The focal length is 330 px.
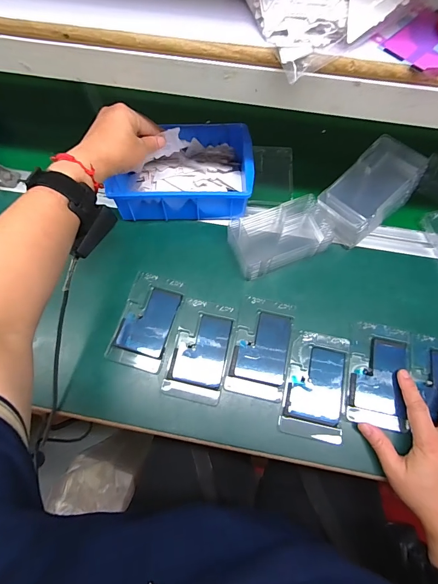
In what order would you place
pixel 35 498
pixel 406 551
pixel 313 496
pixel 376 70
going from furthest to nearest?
pixel 313 496
pixel 406 551
pixel 376 70
pixel 35 498

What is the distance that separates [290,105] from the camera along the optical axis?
0.33m

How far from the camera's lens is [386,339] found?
0.42 meters

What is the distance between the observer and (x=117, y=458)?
29.06 inches

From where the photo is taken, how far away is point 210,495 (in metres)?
0.46

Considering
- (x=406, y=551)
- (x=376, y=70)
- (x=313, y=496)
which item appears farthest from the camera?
(x=313, y=496)

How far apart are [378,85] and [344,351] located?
29.1cm

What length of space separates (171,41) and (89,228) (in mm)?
207

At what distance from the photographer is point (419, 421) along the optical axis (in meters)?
0.37

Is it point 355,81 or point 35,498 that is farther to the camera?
point 355,81

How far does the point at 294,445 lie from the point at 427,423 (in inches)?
5.89

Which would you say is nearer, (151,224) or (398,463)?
(398,463)

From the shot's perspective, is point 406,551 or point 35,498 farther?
point 406,551

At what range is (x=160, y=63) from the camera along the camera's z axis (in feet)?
1.09

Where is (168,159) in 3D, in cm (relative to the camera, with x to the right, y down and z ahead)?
(-7.7, -20.2, 49.8)

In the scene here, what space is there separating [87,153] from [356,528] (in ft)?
1.85

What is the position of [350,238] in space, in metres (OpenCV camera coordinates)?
(0.181, -0.074, 0.448)

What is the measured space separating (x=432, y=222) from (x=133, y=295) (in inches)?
17.45

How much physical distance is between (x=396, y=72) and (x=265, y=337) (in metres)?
0.30

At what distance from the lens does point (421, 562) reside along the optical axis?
33.4cm

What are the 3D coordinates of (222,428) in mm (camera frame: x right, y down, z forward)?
(4, 164, 390)

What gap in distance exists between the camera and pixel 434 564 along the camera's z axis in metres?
0.33

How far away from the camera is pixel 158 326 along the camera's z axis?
429mm
